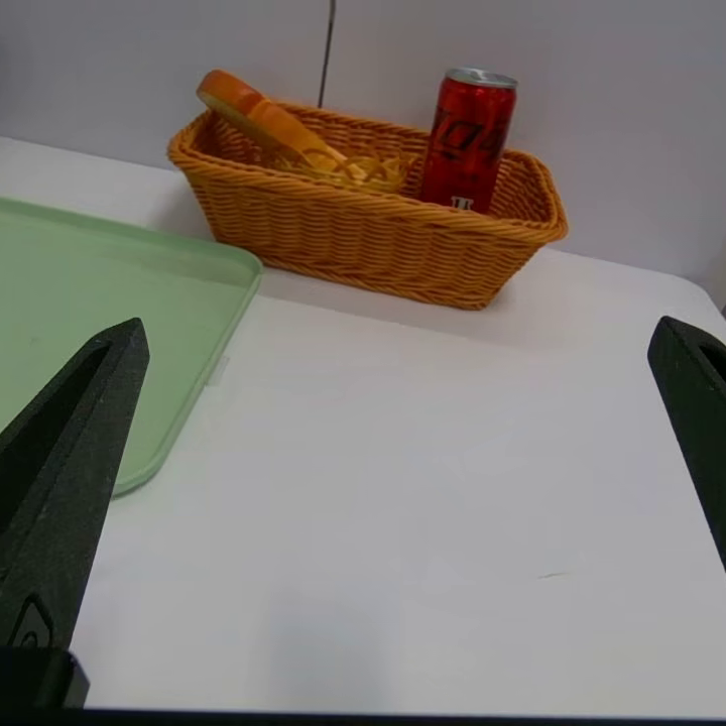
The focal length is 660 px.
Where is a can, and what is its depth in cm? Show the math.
Pixel: (468, 137)
Edge pixels: (431, 131), (504, 147)
Span in pixels = sqrt((504 - 431)^2 + (147 - 131)^2) = 75 px
True span: about 5.4 cm
Depth = focal length * true span / span in pixels = 660 * 5.4 / 75 = 47.5 cm
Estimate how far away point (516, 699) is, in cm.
25.7
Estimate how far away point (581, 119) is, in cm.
57.6
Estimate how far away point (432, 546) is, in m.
0.314
